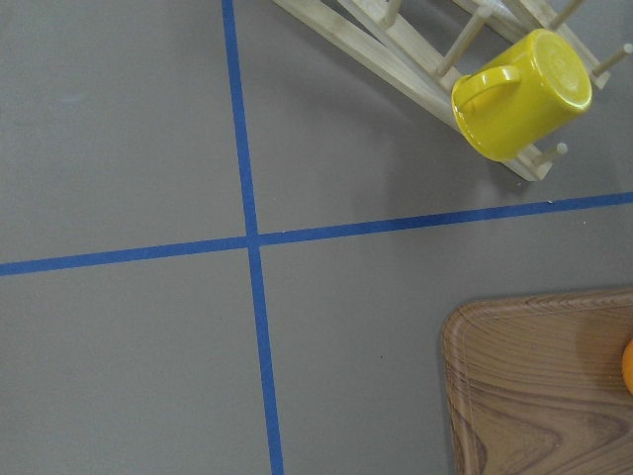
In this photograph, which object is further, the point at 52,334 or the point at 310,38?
the point at 310,38

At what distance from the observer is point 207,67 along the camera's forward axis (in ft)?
1.327

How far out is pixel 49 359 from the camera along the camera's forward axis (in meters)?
0.374

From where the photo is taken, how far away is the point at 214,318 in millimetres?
383

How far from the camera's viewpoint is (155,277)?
384mm

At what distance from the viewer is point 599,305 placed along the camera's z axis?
0.390 metres

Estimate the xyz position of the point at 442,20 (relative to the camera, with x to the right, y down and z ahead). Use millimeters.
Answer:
(115, -200, 419)

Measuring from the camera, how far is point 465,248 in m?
0.400

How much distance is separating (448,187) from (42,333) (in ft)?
1.196

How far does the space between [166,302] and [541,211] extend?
33.5 cm

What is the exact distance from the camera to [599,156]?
0.416 metres

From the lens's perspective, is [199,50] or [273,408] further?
[199,50]

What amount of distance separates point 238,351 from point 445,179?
23.2cm

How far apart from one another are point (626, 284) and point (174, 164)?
40.9 cm

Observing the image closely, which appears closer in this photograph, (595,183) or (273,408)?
(273,408)

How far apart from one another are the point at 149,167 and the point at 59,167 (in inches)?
2.98

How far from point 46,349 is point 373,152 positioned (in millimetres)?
319

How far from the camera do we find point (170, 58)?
0.404 m

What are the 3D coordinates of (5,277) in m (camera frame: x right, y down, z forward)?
(-0.258, 0.032, 0.379)

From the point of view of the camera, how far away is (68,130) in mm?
393

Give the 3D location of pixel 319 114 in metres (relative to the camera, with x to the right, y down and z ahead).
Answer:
(0.003, -0.111, 0.406)
